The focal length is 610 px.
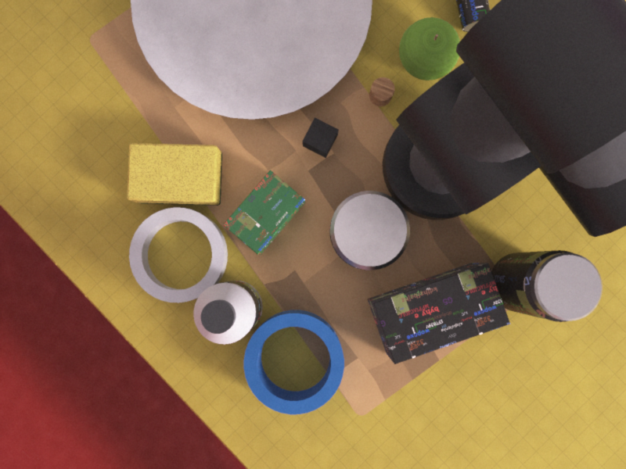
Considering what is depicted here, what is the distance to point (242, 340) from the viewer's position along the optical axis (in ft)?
2.21

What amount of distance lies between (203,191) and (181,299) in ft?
0.39

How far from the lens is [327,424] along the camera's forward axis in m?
0.67

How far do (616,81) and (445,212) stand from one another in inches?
12.49

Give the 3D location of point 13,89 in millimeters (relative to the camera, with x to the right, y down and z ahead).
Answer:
(-339, -164, 687)

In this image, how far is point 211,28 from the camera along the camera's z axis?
2.249ft

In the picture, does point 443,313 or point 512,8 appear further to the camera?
point 443,313

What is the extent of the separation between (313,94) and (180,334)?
0.993 feet

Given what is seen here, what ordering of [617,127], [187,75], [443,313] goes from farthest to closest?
1. [187,75]
2. [443,313]
3. [617,127]

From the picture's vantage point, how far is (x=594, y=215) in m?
0.51

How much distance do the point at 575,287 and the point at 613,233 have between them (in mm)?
181

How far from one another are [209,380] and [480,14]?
1.631ft

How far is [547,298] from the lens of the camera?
536 millimetres

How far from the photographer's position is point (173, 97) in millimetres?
686

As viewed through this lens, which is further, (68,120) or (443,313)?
(68,120)

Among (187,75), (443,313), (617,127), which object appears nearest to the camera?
(617,127)

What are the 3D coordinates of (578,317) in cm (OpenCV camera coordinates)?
(23.4, 7.3, 53.5)

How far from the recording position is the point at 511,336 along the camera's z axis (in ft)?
2.21

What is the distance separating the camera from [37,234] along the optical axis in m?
0.68

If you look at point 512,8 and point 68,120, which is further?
point 68,120

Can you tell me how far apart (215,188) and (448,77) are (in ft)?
0.92

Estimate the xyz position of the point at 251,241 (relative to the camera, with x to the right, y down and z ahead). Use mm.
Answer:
(-65, 8, 642)

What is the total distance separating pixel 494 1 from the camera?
690mm
